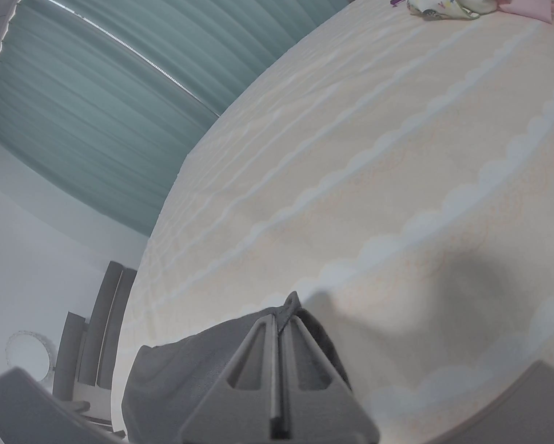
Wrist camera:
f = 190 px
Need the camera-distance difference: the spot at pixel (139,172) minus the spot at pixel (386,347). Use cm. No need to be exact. 140 cm
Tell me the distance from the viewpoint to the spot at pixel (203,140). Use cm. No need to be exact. 93 cm
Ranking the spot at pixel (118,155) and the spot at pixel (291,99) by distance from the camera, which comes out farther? The spot at pixel (118,155)
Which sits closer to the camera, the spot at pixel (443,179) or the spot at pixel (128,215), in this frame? The spot at pixel (443,179)
